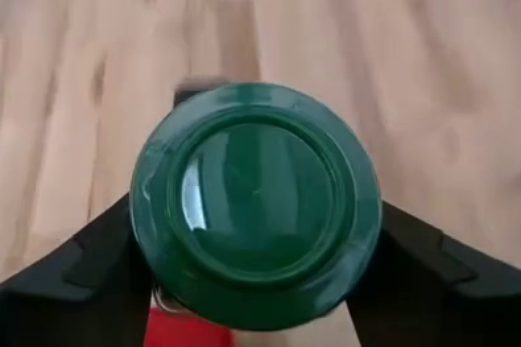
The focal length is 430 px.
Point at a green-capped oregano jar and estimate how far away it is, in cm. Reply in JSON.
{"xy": [256, 199], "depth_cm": 7.6}
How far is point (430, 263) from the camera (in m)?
0.07
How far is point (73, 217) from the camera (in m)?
0.31
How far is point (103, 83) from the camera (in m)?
0.37
